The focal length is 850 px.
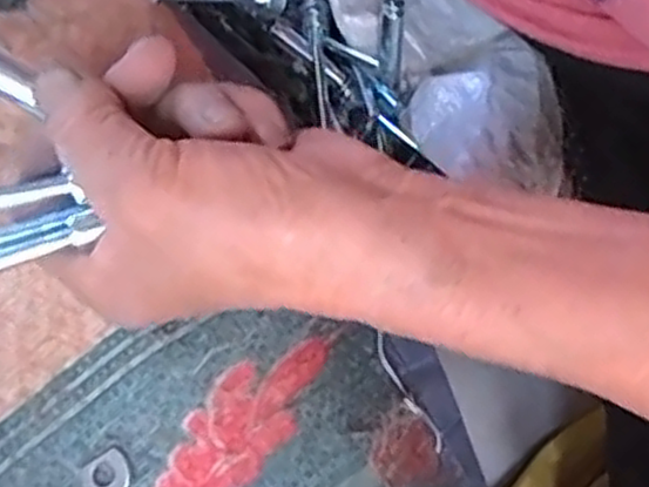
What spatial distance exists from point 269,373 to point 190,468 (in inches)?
1.53

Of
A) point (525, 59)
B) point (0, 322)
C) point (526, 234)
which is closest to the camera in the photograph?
point (526, 234)

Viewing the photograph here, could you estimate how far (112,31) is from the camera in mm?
334

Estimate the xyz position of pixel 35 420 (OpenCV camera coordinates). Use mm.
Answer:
(-96, 59, 291)

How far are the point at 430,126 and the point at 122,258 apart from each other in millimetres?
205

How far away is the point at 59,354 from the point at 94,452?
3.5 centimetres

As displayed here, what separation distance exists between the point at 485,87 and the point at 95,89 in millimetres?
202

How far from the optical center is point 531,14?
338mm

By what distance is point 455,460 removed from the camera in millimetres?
319

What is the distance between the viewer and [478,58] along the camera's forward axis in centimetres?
43.0

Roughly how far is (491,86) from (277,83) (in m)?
0.12

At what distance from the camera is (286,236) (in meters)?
0.23

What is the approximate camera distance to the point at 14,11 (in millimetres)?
326

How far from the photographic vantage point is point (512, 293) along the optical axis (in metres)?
0.23

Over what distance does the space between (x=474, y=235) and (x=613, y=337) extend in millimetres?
47

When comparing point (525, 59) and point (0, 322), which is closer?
point (0, 322)

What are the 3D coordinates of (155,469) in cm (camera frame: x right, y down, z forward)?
(-5.4, 7.3, 27.8)

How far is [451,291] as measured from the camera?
0.750 ft

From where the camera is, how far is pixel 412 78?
1.454 ft

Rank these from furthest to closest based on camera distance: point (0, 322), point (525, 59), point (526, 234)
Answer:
point (525, 59), point (0, 322), point (526, 234)

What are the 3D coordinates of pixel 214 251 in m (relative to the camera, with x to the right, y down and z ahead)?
(-0.030, 0.002, 0.234)
